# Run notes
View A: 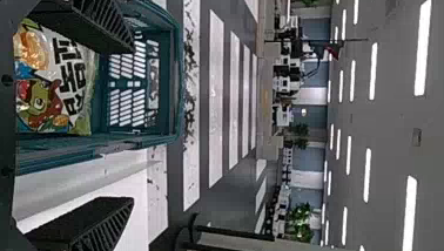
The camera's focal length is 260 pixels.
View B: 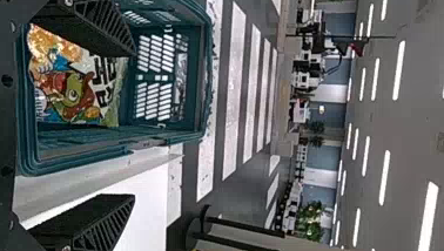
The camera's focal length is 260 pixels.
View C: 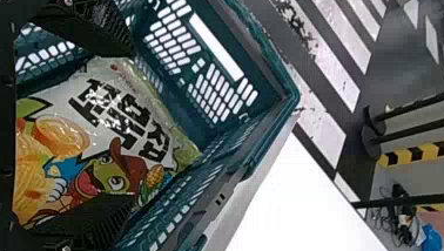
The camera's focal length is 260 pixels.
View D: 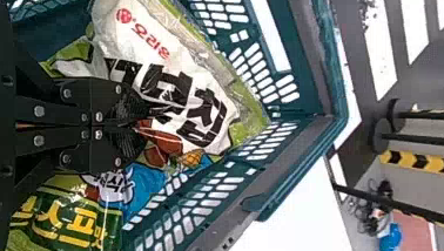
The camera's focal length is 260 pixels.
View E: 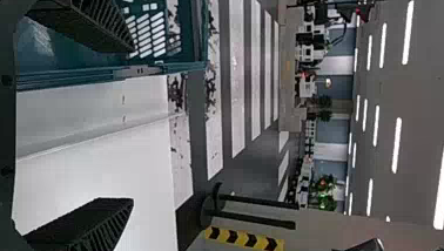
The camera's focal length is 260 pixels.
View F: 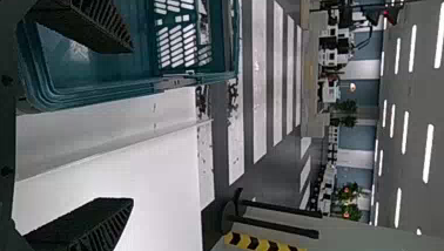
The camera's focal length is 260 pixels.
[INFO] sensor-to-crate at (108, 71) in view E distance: 0.23m
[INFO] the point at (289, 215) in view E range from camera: 2.90m
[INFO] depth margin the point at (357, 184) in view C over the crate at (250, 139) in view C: 1.75m
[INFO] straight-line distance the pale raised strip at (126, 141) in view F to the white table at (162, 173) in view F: 0.12m
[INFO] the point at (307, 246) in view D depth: 0.47m
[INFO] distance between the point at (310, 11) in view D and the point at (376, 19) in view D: 2.36m
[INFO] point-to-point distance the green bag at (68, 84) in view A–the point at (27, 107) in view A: 0.07m
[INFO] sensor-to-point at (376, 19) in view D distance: 2.05m
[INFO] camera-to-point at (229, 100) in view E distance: 3.11m
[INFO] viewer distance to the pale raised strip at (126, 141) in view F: 0.40m
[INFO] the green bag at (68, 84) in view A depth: 0.36m
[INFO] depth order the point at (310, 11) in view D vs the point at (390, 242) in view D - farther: the point at (390, 242) in view D
